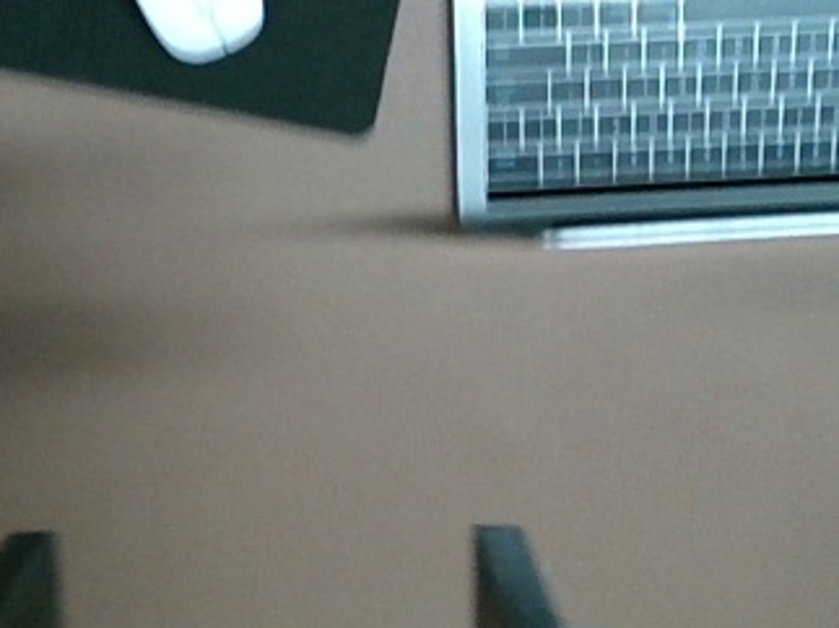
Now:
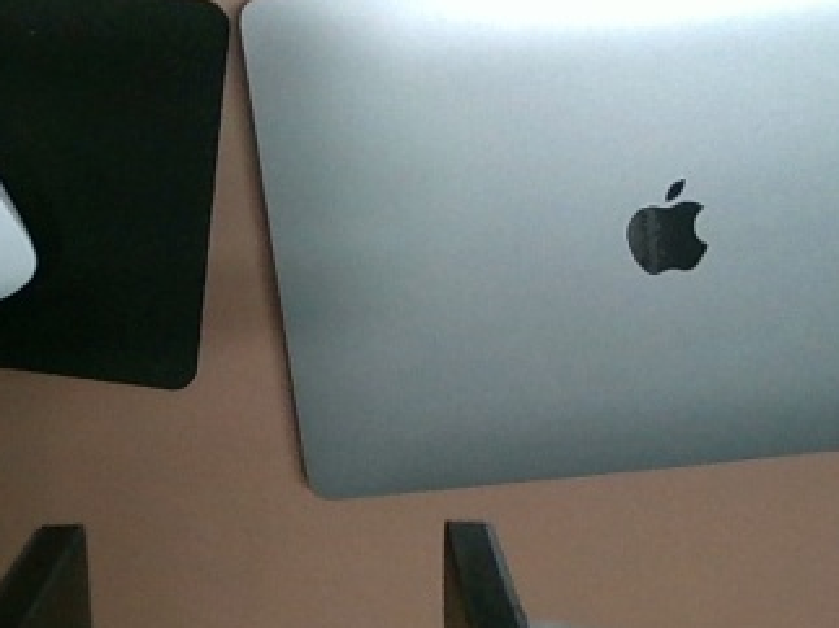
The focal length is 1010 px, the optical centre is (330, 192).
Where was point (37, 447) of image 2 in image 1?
[235, 181]
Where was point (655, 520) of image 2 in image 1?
[734, 273]
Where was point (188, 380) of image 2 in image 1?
[368, 126]
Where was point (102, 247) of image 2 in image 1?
[312, 8]
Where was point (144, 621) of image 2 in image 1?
[305, 345]
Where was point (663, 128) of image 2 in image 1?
out of view
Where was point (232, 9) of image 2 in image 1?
out of view
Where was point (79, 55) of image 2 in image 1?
out of view
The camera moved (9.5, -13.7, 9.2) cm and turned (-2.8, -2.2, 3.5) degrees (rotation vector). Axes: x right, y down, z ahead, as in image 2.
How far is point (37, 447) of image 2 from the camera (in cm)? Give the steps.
In image 1: (235, 181)
Lens distortion: small
Without the rotation = (235, 181) rotated by (2.8, 2.2, -3.5) degrees = (272, 136)
Disparity in y = 136 - 447 = -311 px
Pixels from centre = 136 - 192 = -56 px
Depth = (focal length * move down - pixels from centre * move ahead) / disparity = (1010 * (-13.7) - (-56) * 9.2) / (-311) = (-13837 - (-515.2)) / (-311) = -13321.8 / (-311) = 42.8 cm
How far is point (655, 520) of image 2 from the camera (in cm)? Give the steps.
In image 1: (734, 273)
Lens distortion: small
Without the rotation = (734, 273) rotated by (2.8, 2.2, -3.5) degrees = (782, 198)
Disparity in y = 198 - 520 = -322 px
Pixels from centre = 198 - 192 = 6 px
Depth = (focal length * move down - pixels from centre * move ahead) / disparity = (1010 * (-13.7) - 6 * 9.2) / (-322) = (-13837 - 55.2) / (-322) = -13892.2 / (-322) = 43.1 cm
